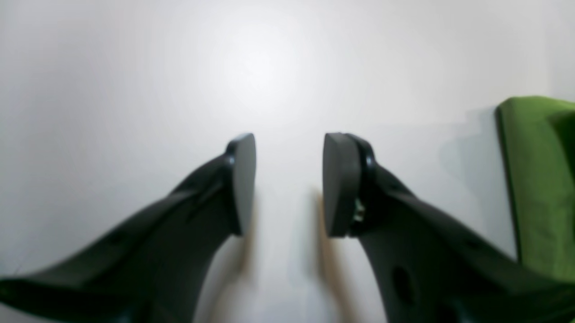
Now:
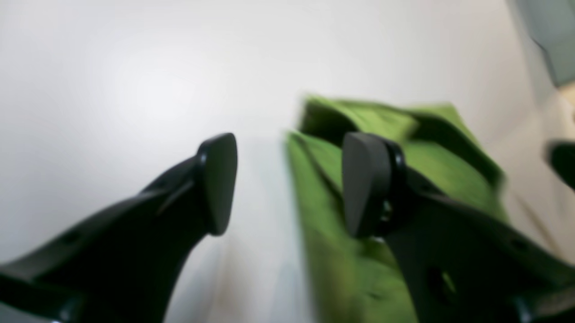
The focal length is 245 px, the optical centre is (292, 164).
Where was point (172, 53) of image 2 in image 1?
[384, 12]
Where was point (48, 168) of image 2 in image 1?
[279, 128]
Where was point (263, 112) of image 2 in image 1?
[479, 83]
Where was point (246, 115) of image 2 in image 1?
[460, 86]
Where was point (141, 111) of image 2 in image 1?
[356, 76]
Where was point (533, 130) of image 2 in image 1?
out of view
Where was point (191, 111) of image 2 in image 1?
[403, 78]
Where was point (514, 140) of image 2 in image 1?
out of view
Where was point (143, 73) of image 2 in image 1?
[357, 35]
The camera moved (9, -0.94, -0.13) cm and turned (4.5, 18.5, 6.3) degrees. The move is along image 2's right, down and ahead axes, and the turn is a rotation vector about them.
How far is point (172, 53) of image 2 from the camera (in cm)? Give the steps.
Same point in image 1: (384, 12)
Lens distortion: small
Without the rotation = (384, 12) rotated by (-4.5, -18.5, -6.3) degrees = (285, 40)
Parallax in x = 285 − 172 = 113 px
Pixels from centre = 285 − 292 = -7 px
Depth = (focal length × move right − pixels from centre × move ahead) ÷ parallax = (245 × 9 − (-7) × (-0.13)) ÷ 113 = (2205 − 0.91) ÷ 113 = 2204.09 ÷ 113 = 19.5 cm
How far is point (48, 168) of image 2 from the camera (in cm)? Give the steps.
Same point in image 1: (279, 128)
Lens distortion: small
Without the rotation = (279, 128) rotated by (-4.5, -18.5, -6.3) degrees = (193, 152)
Parallax in x = 193 − 48 = 145 px
Pixels from centre = 193 − 292 = -99 px
Depth = (focal length × move right − pixels from centre × move ahead) ÷ parallax = (245 × 9 − (-99) × (-0.13)) ÷ 145 = (2205 − 12.87) ÷ 145 = 2192.13 ÷ 145 = 15.1 cm
